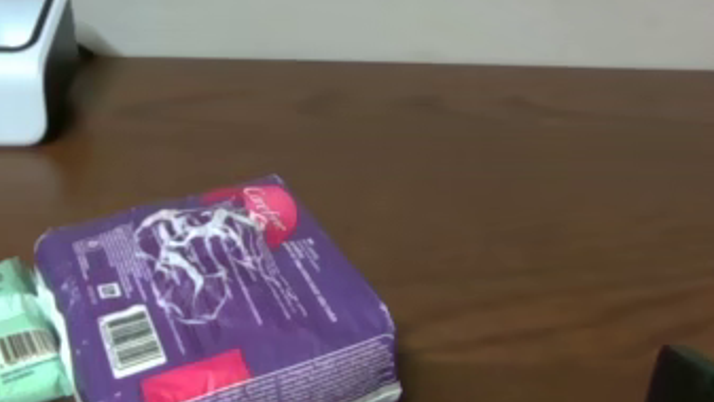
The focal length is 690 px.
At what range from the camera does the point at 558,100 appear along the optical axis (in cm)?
55.4

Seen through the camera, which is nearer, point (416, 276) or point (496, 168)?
point (416, 276)

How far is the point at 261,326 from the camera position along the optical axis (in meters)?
0.24

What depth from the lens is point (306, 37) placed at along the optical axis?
0.58 meters

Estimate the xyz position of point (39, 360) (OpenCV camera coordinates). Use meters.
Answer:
(-0.128, 0.065, 0.269)

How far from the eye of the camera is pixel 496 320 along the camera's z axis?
347 mm

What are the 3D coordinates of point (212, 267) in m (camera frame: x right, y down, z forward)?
(-0.057, 0.026, 0.268)

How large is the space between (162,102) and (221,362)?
0.33 metres

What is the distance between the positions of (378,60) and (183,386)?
0.42 m

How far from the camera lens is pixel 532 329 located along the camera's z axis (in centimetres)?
34.3

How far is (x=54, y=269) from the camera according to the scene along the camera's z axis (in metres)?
0.27

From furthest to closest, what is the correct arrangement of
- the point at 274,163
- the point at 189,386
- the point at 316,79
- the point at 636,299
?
1. the point at 316,79
2. the point at 274,163
3. the point at 636,299
4. the point at 189,386

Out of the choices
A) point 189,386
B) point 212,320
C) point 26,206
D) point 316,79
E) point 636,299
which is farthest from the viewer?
point 316,79

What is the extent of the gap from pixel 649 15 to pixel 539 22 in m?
0.09

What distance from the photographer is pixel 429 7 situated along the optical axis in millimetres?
573

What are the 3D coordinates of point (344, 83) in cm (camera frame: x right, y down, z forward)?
(-1.2, -9.6, 55.9)

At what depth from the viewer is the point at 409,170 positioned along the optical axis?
17.94 inches

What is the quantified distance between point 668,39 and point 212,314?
1.659 feet

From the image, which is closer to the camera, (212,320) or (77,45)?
(212,320)

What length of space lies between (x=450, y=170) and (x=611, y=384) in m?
0.18

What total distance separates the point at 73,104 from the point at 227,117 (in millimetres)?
123

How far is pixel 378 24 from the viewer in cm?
57.9

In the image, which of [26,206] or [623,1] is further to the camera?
[623,1]
